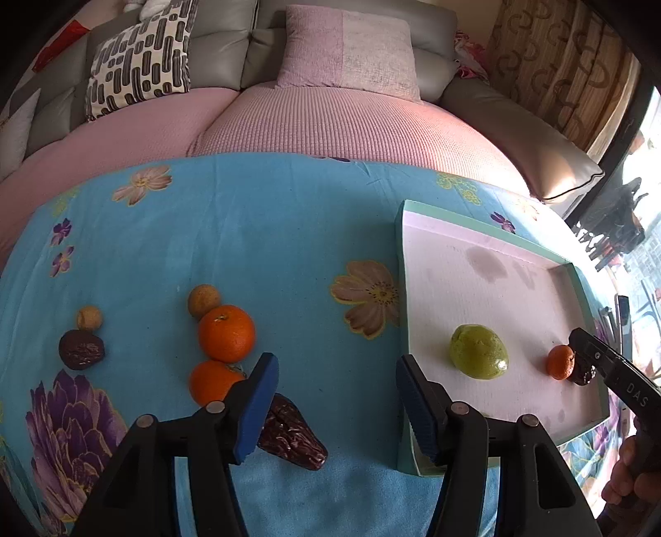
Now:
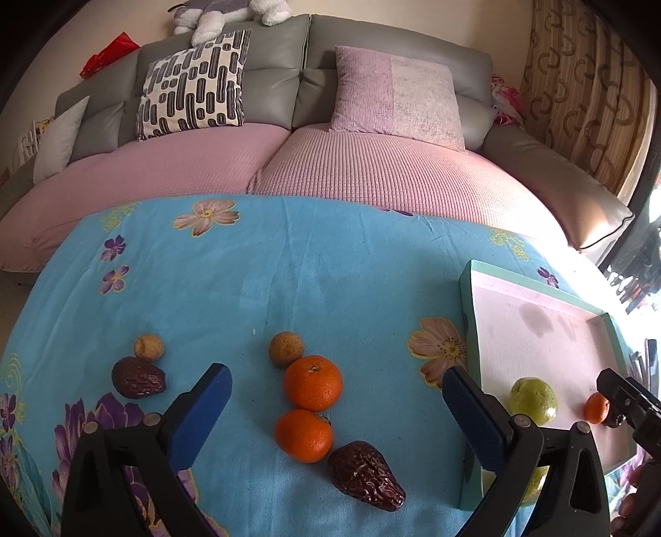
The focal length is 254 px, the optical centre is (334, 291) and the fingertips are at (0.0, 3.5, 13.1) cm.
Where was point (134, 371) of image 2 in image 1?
[74, 342]
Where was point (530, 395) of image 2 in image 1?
[471, 344]
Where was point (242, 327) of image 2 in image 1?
[167, 286]
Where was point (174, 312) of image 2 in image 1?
[109, 282]
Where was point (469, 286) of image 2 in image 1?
[401, 227]
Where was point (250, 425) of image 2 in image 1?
[174, 382]
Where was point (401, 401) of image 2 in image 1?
[322, 350]
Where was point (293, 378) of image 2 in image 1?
[203, 329]
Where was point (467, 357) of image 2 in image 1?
[400, 302]
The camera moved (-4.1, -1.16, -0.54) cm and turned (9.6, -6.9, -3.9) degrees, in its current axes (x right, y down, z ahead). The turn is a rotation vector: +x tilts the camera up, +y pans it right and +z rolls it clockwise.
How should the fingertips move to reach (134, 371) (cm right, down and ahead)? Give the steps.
Same point in image 1: (74, 342)
Lens distortion: too large to triangulate
Depth by eye ≈ 13.0 cm
Right of the camera ≈ -14.1 cm
Down from the camera ≈ 5.6 cm
From the fingertips = (right, down, depth) - fingertips = (-14.1, 5.6, 13.0) - (0.0, 3.5, 13.1) = (-14.1, 2.1, -0.1) cm
Between the fingers? no
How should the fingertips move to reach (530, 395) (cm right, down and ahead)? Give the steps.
Same point in image 1: (471, 344)
Lens distortion: too large to triangulate
Depth by eye ≈ 13.8 cm
Right of the camera ≈ 14.8 cm
Down from the camera ≈ 8.0 cm
From the fingertips = (right, down, depth) - fingertips = (14.8, 8.0, 13.8) - (0.0, 3.5, 13.1) = (14.8, 4.5, 0.7) cm
Between the fingers? no
